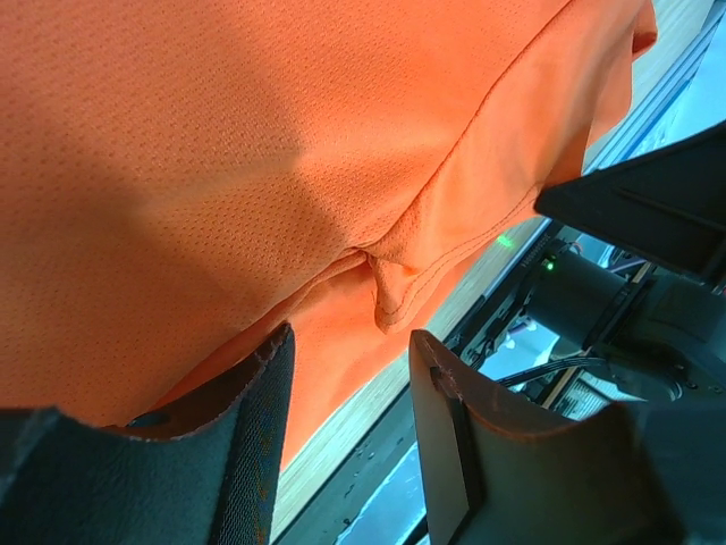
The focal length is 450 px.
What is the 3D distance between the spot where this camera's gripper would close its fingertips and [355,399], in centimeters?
10.5

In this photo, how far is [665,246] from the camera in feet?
0.636

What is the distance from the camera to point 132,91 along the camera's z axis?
69 millimetres

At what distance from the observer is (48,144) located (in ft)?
0.210

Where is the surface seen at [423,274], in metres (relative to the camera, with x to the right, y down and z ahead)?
(0.021, 0.000, 0.160)

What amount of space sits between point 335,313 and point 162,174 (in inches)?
3.47

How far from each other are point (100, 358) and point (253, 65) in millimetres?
66

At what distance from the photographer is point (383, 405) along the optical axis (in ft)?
0.941

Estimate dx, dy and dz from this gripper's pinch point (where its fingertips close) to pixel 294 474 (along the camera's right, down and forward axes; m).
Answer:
(-0.034, 0.087, 0.085)

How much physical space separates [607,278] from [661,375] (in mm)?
76

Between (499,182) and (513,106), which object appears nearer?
(513,106)

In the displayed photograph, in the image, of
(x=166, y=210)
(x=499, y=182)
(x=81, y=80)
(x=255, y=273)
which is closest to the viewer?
(x=81, y=80)

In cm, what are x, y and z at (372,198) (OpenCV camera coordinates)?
(0.2, -2.1, 12.3)

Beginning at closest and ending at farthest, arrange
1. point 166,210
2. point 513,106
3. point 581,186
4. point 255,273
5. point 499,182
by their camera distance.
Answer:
1. point 166,210
2. point 255,273
3. point 513,106
4. point 499,182
5. point 581,186

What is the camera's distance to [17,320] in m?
0.077

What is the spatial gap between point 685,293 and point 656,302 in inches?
0.72

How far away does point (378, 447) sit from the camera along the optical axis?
317mm

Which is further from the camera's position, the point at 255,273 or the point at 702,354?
the point at 702,354

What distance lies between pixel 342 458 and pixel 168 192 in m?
0.238

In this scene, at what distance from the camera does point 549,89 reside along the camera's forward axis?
0.572 feet

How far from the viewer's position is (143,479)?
0.048m

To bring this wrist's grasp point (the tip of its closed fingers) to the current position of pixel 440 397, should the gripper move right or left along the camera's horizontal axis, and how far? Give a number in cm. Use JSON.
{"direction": "right", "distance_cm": 1.9}

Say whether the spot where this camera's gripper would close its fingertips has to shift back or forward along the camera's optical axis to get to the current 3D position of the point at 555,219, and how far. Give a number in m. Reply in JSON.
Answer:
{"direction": "forward", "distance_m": 0.074}

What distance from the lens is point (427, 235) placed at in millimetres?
151

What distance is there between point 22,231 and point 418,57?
0.095m

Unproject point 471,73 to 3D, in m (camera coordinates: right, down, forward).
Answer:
(0.033, -0.061, 0.134)

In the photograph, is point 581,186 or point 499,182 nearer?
point 499,182
